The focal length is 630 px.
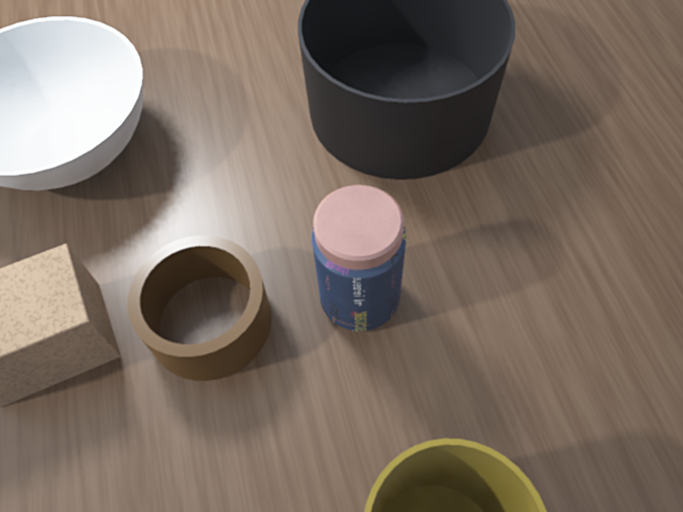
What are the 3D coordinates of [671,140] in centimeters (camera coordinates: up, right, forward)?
(10.0, 28.6, 54.6)

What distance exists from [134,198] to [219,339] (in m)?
0.184

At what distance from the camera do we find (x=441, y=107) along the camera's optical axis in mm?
460

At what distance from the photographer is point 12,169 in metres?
0.542

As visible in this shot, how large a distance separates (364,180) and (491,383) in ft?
0.654

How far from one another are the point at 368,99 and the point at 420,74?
15.5 cm

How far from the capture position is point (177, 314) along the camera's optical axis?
479 millimetres

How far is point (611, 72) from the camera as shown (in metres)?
0.589

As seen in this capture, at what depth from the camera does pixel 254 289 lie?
0.433 meters

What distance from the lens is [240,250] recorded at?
44.9 cm

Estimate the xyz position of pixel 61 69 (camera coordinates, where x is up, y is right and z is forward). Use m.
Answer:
(0.171, -0.256, 0.577)

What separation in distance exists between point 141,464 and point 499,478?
23.7 cm

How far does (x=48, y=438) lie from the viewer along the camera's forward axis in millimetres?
434

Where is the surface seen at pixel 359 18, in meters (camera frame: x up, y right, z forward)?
(0.218, 0.016, 0.579)

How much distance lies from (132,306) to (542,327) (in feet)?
0.959

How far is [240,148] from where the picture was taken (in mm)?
558

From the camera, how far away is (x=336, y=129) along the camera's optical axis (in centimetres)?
51.0
